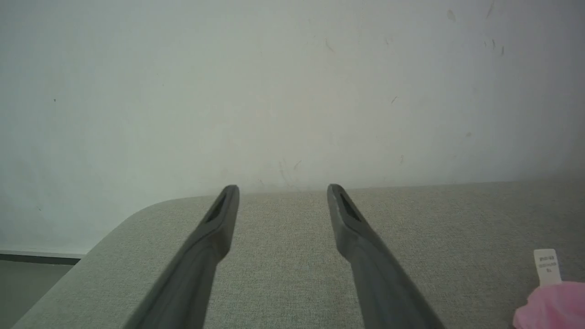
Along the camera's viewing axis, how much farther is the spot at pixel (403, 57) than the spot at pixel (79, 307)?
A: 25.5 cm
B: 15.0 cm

B

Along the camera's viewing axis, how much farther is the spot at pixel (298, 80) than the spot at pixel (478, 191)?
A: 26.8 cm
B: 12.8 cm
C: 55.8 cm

B

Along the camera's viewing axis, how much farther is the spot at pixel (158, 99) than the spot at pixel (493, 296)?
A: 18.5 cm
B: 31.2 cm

B

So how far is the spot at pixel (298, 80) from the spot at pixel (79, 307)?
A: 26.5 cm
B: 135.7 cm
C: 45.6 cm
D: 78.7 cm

C

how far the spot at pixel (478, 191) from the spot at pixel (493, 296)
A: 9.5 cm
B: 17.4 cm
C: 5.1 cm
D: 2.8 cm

B

